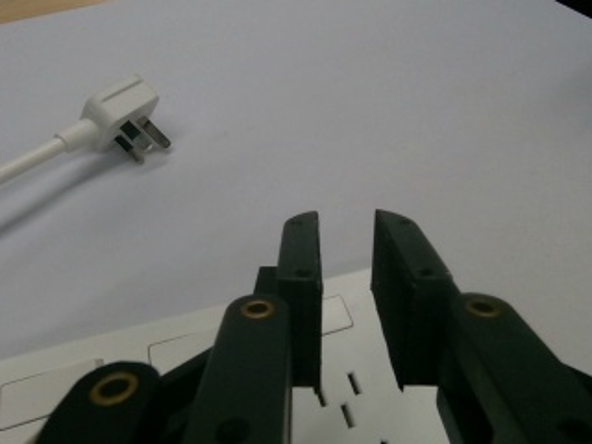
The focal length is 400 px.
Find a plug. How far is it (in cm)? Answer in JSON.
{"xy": [119, 108], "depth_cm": 19.6}
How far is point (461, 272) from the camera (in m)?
0.205
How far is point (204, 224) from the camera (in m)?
0.202
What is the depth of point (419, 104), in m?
0.286
